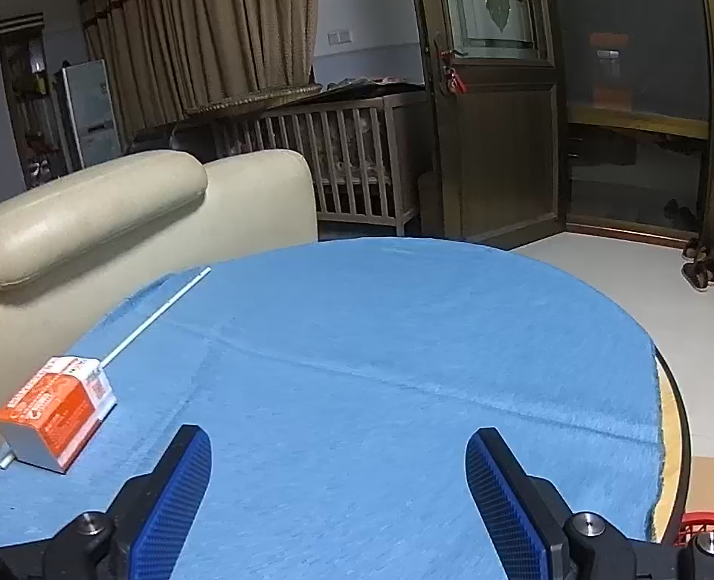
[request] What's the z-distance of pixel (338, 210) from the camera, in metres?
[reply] ~2.552 m.
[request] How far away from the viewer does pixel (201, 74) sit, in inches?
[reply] ~130.1 in.
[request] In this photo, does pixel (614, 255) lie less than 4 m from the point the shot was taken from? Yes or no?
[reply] Yes.
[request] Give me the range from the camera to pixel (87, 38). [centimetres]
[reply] ~369.5 cm.
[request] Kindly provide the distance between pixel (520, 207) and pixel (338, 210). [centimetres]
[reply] ~101.4 cm.
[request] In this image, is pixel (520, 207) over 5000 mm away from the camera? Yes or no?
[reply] No.
